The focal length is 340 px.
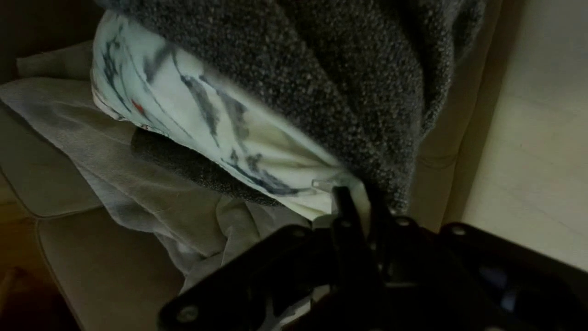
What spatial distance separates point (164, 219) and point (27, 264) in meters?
0.929

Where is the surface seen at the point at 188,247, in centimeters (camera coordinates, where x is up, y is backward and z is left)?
(-17.6, -74.4, 23.9)

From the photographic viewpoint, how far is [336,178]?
6.41 inches

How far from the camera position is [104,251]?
0.747 m

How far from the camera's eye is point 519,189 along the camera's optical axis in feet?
1.936

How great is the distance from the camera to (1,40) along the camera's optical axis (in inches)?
19.04

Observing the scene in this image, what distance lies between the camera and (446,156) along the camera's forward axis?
61.5cm

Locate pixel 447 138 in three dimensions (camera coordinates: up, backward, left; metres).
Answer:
(0.051, -0.598, -0.268)

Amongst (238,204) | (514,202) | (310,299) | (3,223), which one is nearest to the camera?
(310,299)

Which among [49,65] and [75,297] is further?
[75,297]

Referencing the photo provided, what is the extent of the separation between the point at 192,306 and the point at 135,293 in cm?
86.7

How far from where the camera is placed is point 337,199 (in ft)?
0.504

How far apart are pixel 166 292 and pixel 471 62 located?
0.839 meters

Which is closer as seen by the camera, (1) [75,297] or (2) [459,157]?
(2) [459,157]

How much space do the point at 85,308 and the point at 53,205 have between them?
30.7cm

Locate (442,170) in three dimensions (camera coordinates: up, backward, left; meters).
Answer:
(-0.006, -0.629, -0.272)

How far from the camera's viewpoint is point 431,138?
1.949 feet

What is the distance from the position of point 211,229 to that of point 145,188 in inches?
6.44

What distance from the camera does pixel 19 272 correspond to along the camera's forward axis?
4.094ft

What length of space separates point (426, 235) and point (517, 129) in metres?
0.546

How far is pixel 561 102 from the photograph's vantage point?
0.494 m

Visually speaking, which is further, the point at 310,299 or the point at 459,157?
the point at 459,157

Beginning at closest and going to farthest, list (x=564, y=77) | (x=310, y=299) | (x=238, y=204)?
(x=310, y=299), (x=564, y=77), (x=238, y=204)
